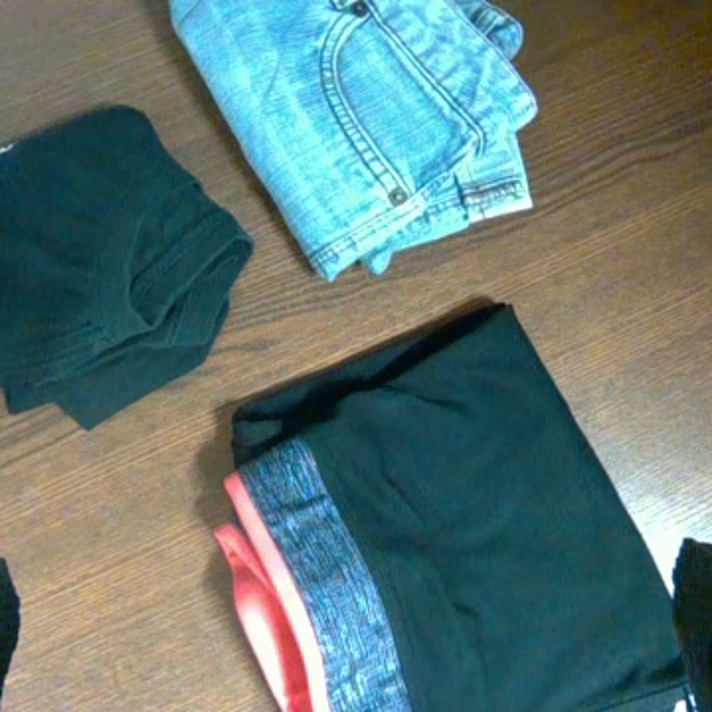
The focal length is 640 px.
Which is it in the photo: is the black garment @ 467,483 to the left or to the right of the teal garment @ 76,248? Answer: right
Answer left or right: which side of the blue garment @ 374,97 is the hand on in the photo? Answer: left
Assuming the blue garment @ 374,97 stays put, should the black garment @ 467,483 be carried down or up in the picture to reach it? Answer: up
Tell me whether the teal garment @ 76,248 needs to go down or up in the image to reach the black garment @ 467,483. Answer: down
